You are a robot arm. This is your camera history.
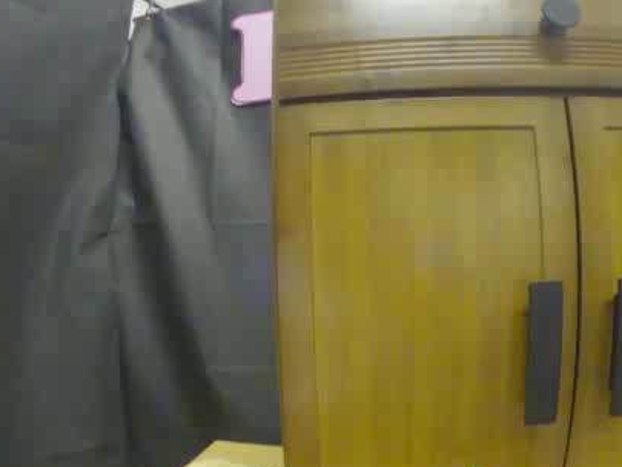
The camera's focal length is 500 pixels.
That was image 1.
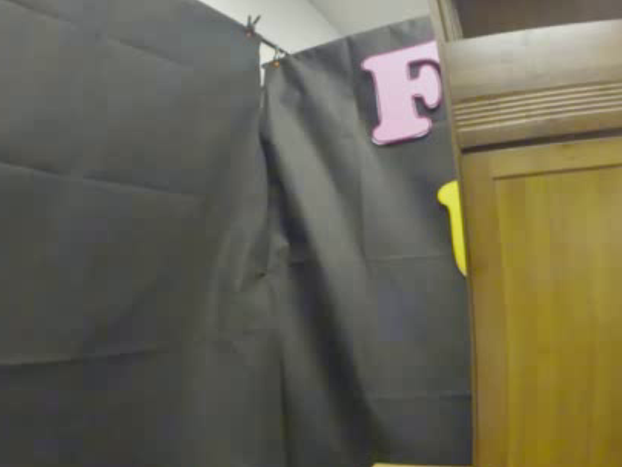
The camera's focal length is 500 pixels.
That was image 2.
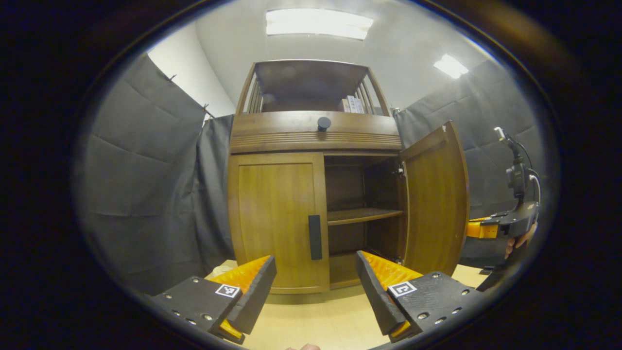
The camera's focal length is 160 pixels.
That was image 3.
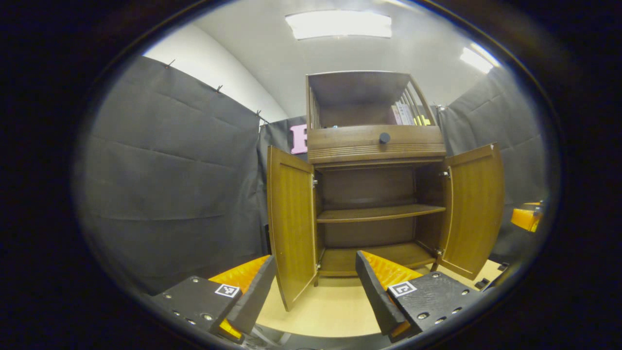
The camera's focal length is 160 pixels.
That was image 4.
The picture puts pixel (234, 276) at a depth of 7.7 centimetres.
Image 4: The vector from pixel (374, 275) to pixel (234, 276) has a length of 9.5 centimetres.
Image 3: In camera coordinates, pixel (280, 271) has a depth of 52.1 centimetres.
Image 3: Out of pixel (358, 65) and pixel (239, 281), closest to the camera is pixel (239, 281).
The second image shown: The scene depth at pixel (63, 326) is 121.6 centimetres.
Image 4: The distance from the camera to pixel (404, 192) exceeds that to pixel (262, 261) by 31.7 centimetres.
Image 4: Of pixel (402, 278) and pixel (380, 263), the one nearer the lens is pixel (402, 278).
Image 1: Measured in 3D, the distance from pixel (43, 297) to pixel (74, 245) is 24.4 centimetres.
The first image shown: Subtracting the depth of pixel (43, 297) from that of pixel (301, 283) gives -78.9 centimetres.
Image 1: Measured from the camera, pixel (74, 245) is 153.4 centimetres away.
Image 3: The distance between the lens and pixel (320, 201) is 60.8 centimetres.
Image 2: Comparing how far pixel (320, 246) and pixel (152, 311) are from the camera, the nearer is pixel (152, 311).
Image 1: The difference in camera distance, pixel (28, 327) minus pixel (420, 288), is 72.8 centimetres.
